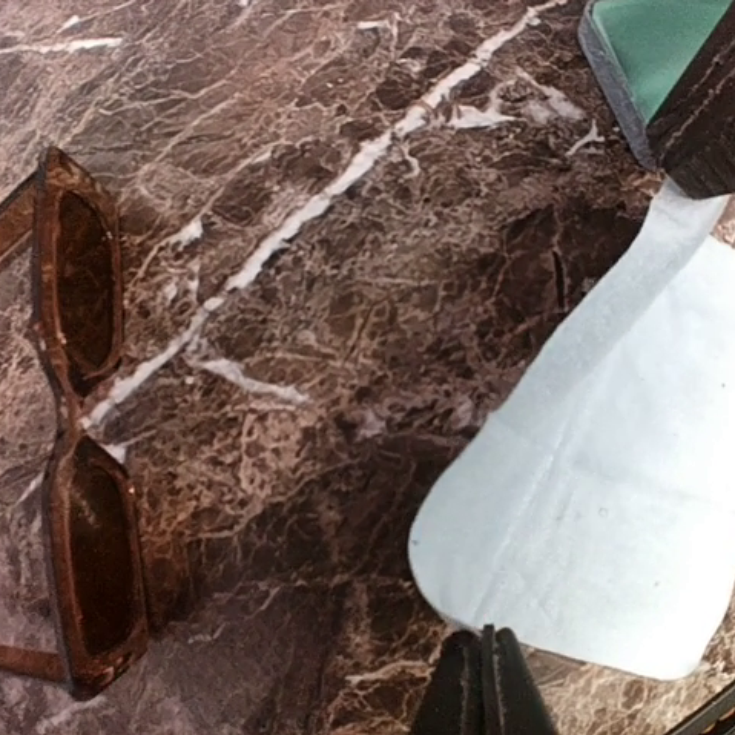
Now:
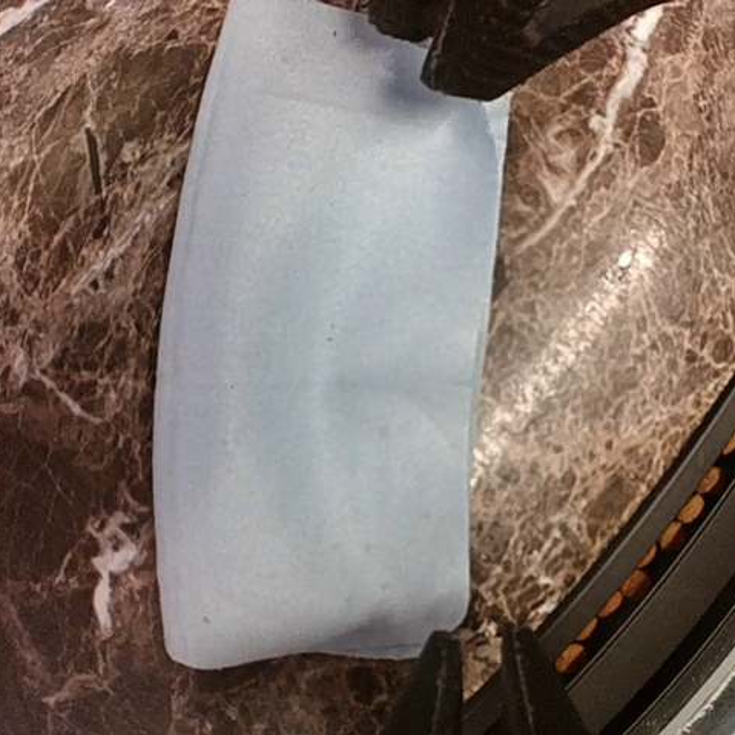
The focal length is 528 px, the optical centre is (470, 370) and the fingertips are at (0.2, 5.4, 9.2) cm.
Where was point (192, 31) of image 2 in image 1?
[635, 209]
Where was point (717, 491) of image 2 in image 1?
out of view
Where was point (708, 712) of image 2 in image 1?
out of view
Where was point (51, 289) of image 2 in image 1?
[511, 363]
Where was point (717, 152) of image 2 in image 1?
out of view
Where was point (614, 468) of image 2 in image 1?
out of view
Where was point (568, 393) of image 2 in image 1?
out of view
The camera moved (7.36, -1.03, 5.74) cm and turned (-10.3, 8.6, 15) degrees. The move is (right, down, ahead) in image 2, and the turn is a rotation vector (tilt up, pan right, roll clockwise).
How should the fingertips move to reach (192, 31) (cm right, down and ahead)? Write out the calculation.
Match in image 1: (635, 209)
Lens distortion: too large to triangulate
Depth by eye ≈ 9.0 cm
Right of the camera ≈ -6.2 cm
Down from the camera ≈ -7.6 cm
From the fingertips = (right, down, depth) − fingertips = (-6.2, -7.6, 9.0) − (0.2, 5.4, 9.2) = (-6.4, -13.0, -0.2) cm
Would the fingertips close on that exact spot? no
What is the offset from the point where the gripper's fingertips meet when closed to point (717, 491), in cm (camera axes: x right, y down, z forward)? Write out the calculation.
Match in image 1: out of view, so can't triangulate
Depth by eye ≈ 12.4 cm
Right of the camera ≈ 6.4 cm
Down from the camera ≈ 3.1 cm
From the fingertips = (right, down, depth) − fingertips = (6.4, 3.1, 12.4) − (0.2, 5.4, 9.2) = (6.2, -2.3, 3.2) cm
Would the fingertips close on that exact spot? no
